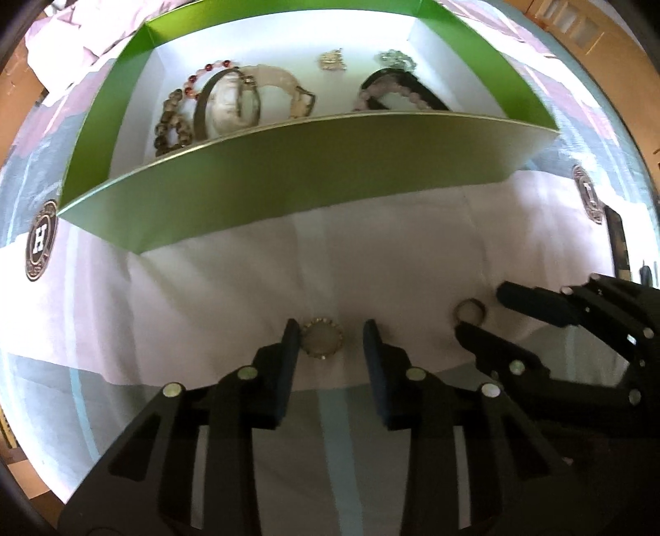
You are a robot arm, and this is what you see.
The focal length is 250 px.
The camera sees point 461,250 at a depth of 14.5 cm.
The camera sees point 148,272 at a depth of 12.6 cm.
The camera sees point 133,216 at a depth of 8.9 cm.
The camera sees point 371,445 at a depth of 11.5 cm.
The camera sees point 156,102 at a depth of 15.4 cm.
The camera sees point 420,293 at a depth of 13.7 cm.
The camera depth at point 208,233 is 13.5 cm.
